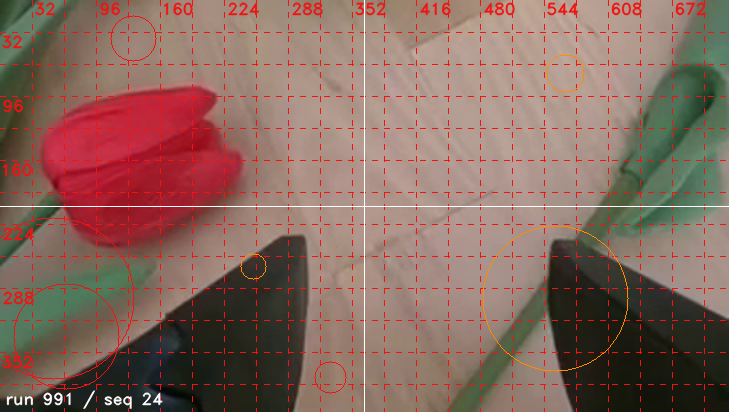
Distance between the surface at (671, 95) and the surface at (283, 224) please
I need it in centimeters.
Approximately 10.4 cm.
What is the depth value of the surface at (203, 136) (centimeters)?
Approximately 16.5 cm.
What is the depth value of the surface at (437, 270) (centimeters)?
Approximately 17.1 cm.
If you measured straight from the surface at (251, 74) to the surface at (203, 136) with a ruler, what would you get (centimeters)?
Approximately 2.9 cm.
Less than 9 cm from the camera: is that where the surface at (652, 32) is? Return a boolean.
False
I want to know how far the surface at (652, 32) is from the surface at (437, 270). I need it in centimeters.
Approximately 9.0 cm.
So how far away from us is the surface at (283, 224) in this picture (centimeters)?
Approximately 17.5 cm.
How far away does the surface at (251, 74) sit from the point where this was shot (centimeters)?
Approximately 18.5 cm.
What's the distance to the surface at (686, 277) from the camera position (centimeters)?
Approximately 16.7 cm.
